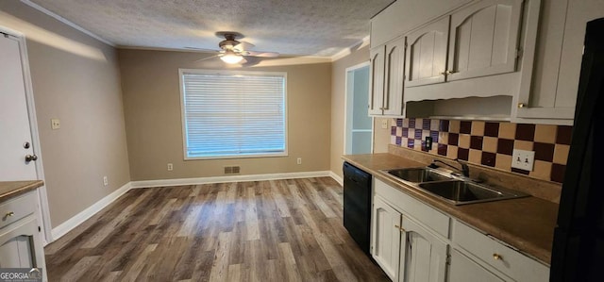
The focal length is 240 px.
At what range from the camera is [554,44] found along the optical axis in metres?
1.06

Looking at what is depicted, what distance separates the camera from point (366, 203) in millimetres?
2135

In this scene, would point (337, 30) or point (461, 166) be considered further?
point (337, 30)

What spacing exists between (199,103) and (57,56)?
190 centimetres

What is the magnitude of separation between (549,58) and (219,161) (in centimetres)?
443

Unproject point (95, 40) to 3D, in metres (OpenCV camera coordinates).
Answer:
(-2.85, -1.39, 3.36)

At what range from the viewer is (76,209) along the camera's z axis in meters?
2.93

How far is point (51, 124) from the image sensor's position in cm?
257

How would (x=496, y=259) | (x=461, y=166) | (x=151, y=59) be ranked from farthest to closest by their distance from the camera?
(x=151, y=59), (x=461, y=166), (x=496, y=259)

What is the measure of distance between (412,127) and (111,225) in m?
3.61

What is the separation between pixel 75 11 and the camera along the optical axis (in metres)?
2.51

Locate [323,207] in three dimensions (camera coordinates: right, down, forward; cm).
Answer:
(30, 95, 345)

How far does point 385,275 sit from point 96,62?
437 cm

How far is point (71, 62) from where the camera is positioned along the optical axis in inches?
113

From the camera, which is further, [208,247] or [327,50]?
[327,50]

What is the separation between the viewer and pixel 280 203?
3.62 meters

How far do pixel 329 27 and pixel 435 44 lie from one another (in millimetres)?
1501

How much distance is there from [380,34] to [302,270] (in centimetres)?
232

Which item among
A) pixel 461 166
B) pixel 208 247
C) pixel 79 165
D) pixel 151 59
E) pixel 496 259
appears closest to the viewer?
pixel 496 259

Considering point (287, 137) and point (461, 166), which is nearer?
point (461, 166)

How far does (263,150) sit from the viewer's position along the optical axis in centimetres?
474

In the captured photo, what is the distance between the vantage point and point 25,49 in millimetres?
2264

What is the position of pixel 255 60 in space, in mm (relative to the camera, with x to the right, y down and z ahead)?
(-849, -1458, 4430)
